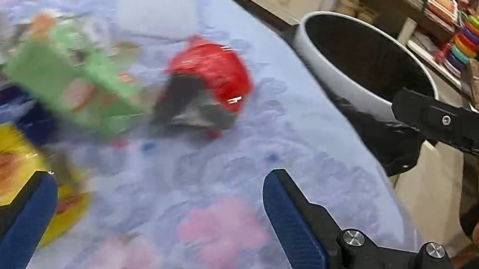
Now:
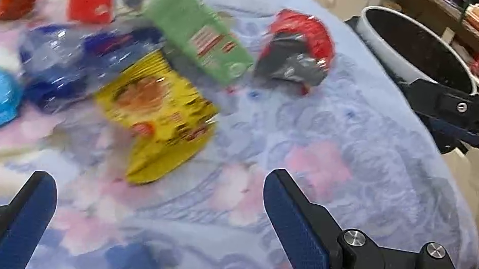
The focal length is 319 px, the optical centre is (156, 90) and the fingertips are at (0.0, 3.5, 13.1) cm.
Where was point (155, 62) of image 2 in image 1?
[4, 137]
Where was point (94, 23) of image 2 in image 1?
out of view
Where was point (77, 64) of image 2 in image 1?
out of view
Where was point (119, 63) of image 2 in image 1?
out of view
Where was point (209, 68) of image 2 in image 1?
[88, 124]
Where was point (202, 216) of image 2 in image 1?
out of view
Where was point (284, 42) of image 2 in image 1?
[186, 81]
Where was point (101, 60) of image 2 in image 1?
out of view
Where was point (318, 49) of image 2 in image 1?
[224, 89]
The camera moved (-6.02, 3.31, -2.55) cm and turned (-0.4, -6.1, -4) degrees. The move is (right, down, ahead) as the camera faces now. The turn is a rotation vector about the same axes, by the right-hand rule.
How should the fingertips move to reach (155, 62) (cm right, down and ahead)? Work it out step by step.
Same point in image 1: (4, 137)
Lens distortion: too large to triangulate
Depth by eye ≈ 17.9 cm
Right of the camera = (x − centre x) × depth / focal length = (155 − 156) × 17.9 / 319 = -0.1 cm
Down from the camera = (y − centre y) × depth / focal length = (62 − 90) × 17.9 / 319 = -1.6 cm
From the fingertips = (right, down, depth) − fingertips = (-0.1, -1.6, 17.9) − (0.0, 3.5, 13.1) = (-0.1, -5.1, 4.8) cm
Is that point where the fingertips would close? no
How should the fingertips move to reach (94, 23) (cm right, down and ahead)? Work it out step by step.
Same point in image 1: out of view, so can't triangulate
Depth by eye ≈ 21.0 cm
Right of the camera ≈ -4.2 cm
Down from the camera ≈ -4.6 cm
From the fingertips = (right, down, depth) − fingertips = (-4.2, -4.6, 21.0) − (0.0, 3.5, 13.1) = (-4.2, -8.1, 7.9) cm
Is that point where the fingertips would close? no
